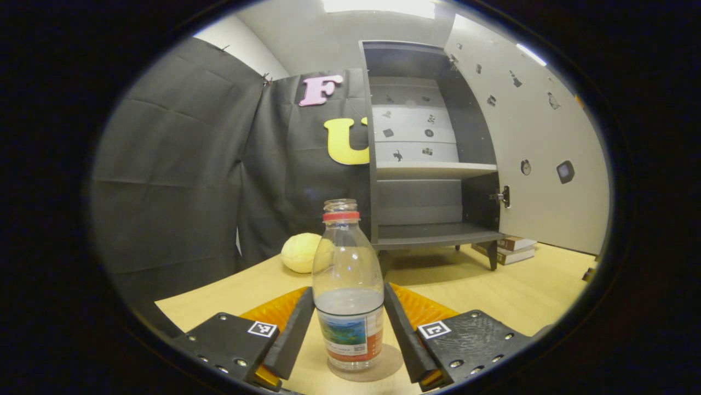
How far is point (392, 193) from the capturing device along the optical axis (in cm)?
66.5

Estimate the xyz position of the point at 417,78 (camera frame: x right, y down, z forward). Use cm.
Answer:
(36.3, -73.6, 67.2)

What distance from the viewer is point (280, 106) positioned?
0.954 m

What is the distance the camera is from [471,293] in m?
0.288

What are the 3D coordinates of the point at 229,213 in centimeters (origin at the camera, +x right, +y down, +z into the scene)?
(-65.9, 8.7, 79.2)

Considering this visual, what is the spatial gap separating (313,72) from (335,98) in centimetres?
45.4

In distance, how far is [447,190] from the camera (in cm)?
62.7

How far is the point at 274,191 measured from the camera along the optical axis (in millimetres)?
907

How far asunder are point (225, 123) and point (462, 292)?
4.395 ft

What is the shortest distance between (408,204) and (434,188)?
5.11 inches

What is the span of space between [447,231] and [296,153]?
838 millimetres

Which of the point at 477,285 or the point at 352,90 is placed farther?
the point at 352,90

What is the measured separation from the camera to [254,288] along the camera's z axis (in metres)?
0.371

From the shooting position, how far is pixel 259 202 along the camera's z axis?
36.25 inches

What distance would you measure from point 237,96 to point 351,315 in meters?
1.328

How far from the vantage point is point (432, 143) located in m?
0.658

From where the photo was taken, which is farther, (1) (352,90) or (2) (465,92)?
(1) (352,90)

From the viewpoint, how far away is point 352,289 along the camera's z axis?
0.109m

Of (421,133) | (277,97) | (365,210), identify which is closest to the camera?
(421,133)

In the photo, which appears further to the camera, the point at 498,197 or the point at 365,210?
the point at 365,210

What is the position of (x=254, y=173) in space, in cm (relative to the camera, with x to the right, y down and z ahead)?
(-55.7, -17.7, 91.4)

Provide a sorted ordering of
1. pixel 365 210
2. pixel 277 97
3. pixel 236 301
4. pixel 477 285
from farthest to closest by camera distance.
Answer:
pixel 277 97, pixel 365 210, pixel 477 285, pixel 236 301

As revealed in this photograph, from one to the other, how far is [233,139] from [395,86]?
968mm
